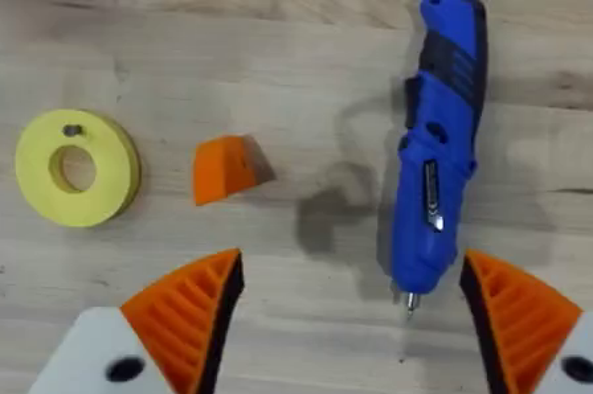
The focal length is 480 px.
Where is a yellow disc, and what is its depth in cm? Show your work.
Pixel: (66, 127)
Edge pixels: (15, 168), (138, 168)
Span in pixels = 138 − 15 = 123 px
Physical span ≈ 9.3 cm
Depth = focal length × physical span / span in pixels = 480 × 9.3 / 123 = 36.3 cm
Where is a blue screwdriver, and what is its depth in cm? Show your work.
Pixel: (446, 87)
Edge pixels: (399, 153), (475, 161)
Span in pixels = √((475 − 399)² + (161 − 153)²) = 76 px
Physical span ≈ 5.3 cm
Depth = focal length × physical span / span in pixels = 480 × 5.3 / 76 = 33.5 cm
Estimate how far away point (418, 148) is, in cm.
32.9
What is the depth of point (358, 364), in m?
0.40
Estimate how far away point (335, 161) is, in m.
0.37
